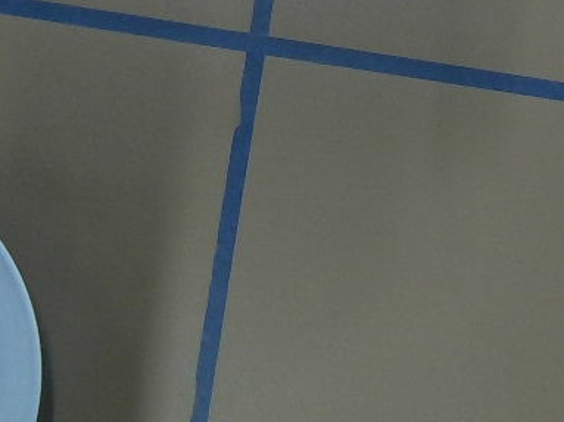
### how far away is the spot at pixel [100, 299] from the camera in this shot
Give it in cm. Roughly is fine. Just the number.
36

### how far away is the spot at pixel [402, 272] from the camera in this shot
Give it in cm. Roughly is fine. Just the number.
36

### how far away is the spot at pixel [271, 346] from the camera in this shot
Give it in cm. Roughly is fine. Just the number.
36

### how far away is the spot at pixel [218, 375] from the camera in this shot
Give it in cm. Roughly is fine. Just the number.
36

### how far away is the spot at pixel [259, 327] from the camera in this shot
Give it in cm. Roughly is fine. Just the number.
36

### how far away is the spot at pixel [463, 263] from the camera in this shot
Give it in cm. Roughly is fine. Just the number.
36

